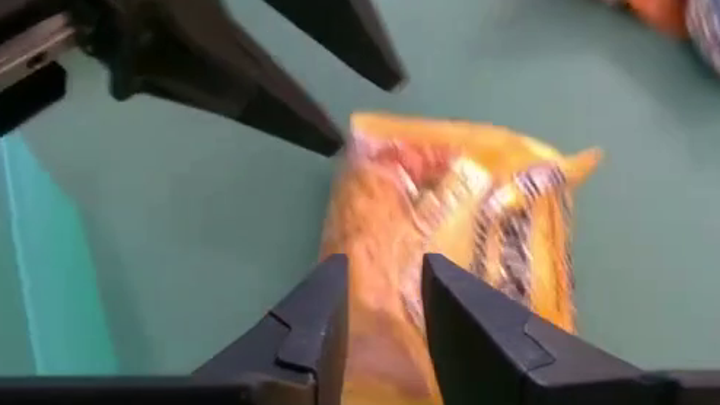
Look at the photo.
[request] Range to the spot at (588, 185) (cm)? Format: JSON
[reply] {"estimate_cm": 23.9}
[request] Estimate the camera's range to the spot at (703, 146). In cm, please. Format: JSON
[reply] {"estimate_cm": 24.4}
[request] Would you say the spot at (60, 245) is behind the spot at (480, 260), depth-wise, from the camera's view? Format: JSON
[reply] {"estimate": true}
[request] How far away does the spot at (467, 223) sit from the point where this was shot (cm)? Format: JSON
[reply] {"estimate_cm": 18.1}
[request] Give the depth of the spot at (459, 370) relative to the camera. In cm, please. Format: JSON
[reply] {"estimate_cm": 8.1}
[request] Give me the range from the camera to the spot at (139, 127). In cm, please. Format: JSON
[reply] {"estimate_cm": 27.6}
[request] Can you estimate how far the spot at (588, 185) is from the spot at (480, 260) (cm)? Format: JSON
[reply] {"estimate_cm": 10.0}
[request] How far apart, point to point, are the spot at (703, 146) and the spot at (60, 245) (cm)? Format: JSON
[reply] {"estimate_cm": 31.7}
